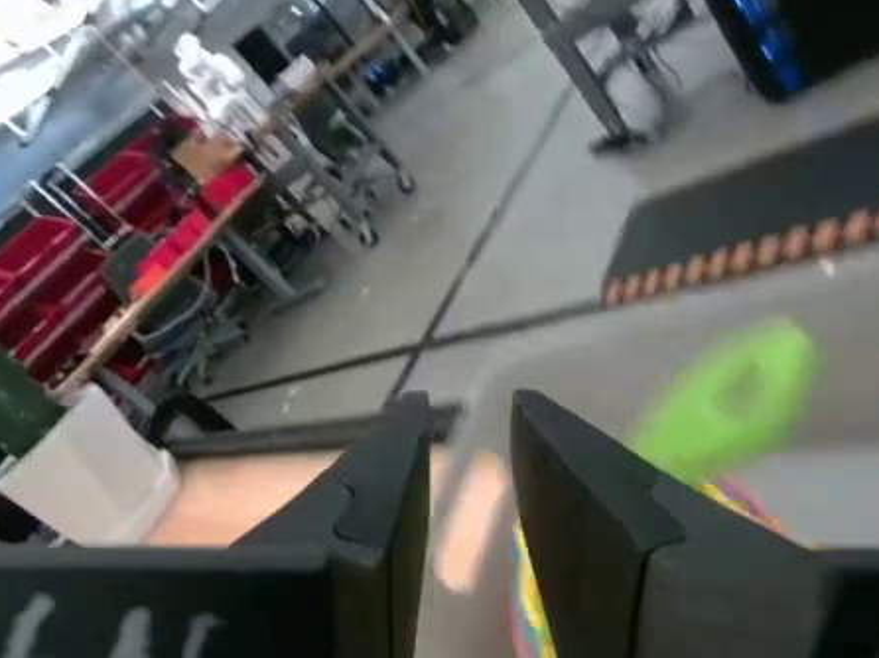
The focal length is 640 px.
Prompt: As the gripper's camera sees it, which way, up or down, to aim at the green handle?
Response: In this camera frame, the fingers aim at the green handle once they move down.

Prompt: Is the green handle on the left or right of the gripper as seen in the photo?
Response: Compared with the jaws, the green handle is off to the right.

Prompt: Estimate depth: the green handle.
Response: The scene depth at the green handle is 9.2 inches.

